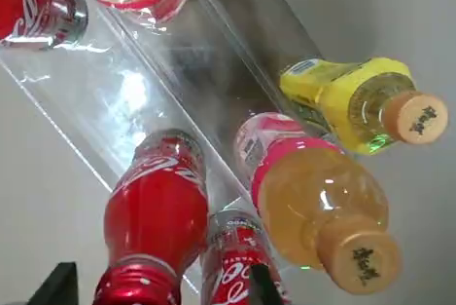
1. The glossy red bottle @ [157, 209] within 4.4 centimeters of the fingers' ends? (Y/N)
Y
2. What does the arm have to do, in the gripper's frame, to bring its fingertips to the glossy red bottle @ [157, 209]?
left by 0.3 centimeters, then up by 2.7 centimeters, then forward by 0.6 centimeters
